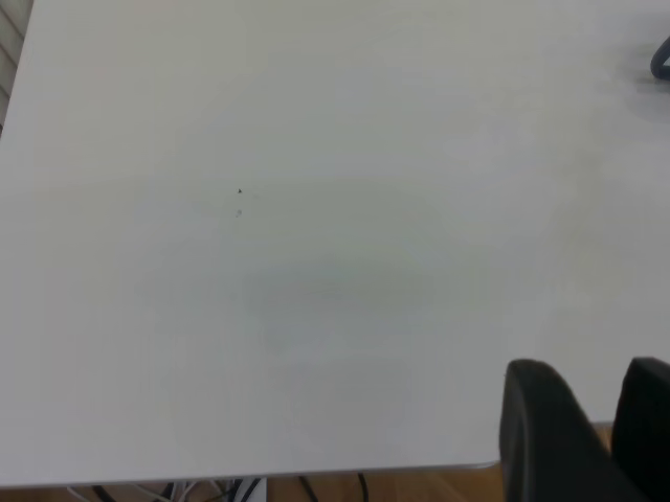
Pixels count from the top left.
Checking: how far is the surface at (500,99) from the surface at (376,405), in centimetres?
29.7
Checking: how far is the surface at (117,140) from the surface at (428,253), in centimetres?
28.7
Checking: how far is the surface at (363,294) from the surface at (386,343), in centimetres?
4.3
